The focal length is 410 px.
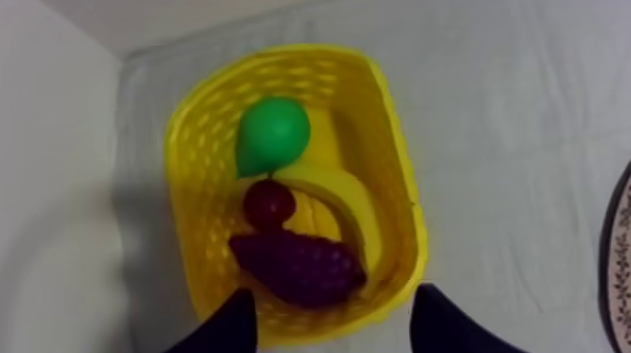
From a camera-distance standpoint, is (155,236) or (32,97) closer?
(32,97)

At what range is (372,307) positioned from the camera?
29.9cm

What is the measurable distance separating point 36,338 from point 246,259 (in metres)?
0.23

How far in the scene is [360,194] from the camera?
38.1 cm

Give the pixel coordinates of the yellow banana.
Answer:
(340, 202)

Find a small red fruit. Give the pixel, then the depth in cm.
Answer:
(268, 202), 37.8 cm

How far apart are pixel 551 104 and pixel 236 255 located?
1.187ft

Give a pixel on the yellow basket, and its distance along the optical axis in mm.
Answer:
[196,249], 324 mm

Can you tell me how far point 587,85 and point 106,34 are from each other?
0.58m

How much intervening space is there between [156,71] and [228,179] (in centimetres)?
20.4

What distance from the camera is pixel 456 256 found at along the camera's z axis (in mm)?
385

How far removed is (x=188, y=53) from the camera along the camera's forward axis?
48.5 centimetres

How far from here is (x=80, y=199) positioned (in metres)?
0.40

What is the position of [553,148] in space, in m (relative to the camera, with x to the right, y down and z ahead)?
(0.251, -0.030, 0.379)

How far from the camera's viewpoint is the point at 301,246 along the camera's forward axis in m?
0.36

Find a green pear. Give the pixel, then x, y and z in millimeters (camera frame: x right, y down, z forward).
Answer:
(274,134), at (-38, -39, 378)

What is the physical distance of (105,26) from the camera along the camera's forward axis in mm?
429

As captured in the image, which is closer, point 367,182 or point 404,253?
point 404,253

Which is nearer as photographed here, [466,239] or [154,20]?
[466,239]

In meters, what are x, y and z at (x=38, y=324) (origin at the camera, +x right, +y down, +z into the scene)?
(-0.269, 0.143, 0.310)

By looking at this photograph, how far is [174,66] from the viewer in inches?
19.15
